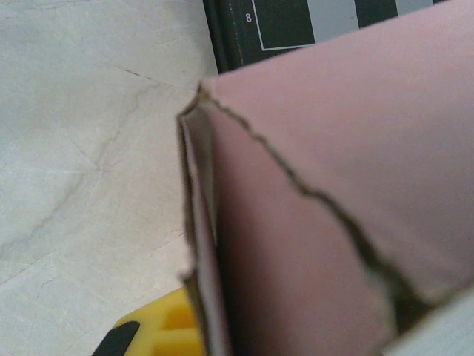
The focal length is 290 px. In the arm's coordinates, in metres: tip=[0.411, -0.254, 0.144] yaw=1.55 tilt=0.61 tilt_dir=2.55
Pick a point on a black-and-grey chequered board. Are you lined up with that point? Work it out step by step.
Black-and-grey chequered board: pixel (311, 22)
Where the gripper would land, going straight down: (174, 237)
Error right in the image: about 0.083 m
Error up in the image: about 0.145 m
Image right, in the arm's axes = (cos(yaw), sin(yaw)) = (cos(1.55), sin(1.55)) = (0.021, 1.000)
Image up, in the arm's axes = (-sin(yaw), cos(yaw)) = (-1.000, 0.021)
Move = error right * image right + error up * image up = 0.083 * (0.021, 1.000) + 0.145 * (-1.000, 0.021) = (-0.143, 0.086) m
Target = tip + move = (0.411, -0.254) + (-0.143, 0.086) = (0.268, -0.168) m
Length of the move = sqrt((-0.143)^2 + 0.086^2) = 0.167 m
Lined up (within 0.02 m)? 0.167 >= 0.02, so no
